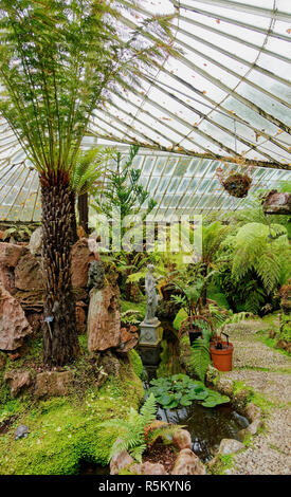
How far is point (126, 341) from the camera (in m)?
3.824
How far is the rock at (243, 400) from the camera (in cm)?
352.9
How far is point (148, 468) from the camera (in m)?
2.035
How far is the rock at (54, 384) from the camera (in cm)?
312.9
